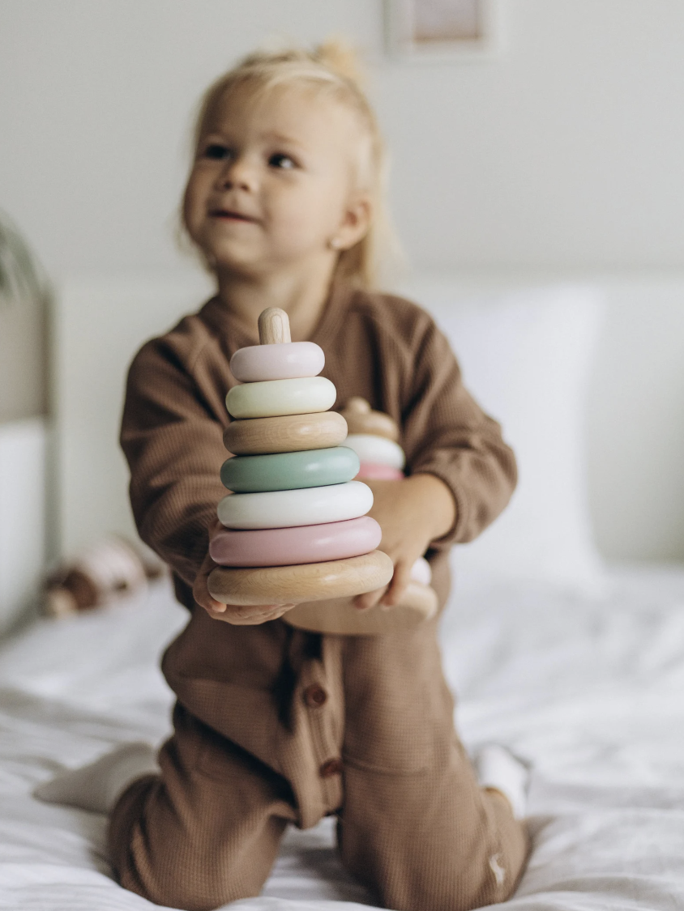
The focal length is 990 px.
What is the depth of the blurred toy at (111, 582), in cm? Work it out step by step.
Edge pixels: (45, 614), (148, 548)
Actual size: about 21.6 cm
Size in pixels = sqrt((148 - 45)^2 + (614 - 548)^2) = 122 px
Depth = focal length * actual size / size in pixels = 990 * 21.6 / 122 = 175.3 cm
